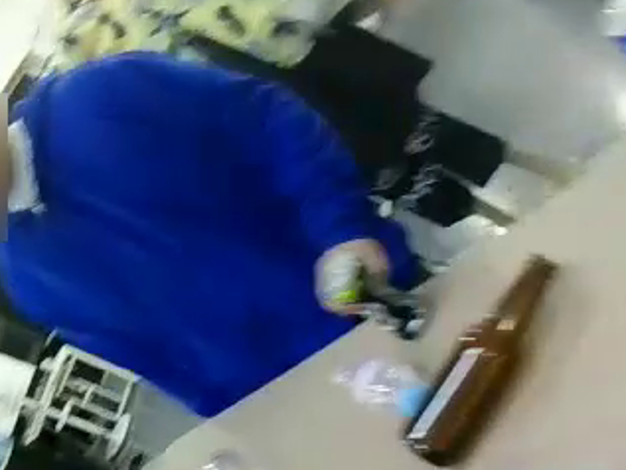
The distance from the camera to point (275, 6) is 164.1 cm.
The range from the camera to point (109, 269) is 98.4 cm.
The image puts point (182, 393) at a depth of 113.8 cm.
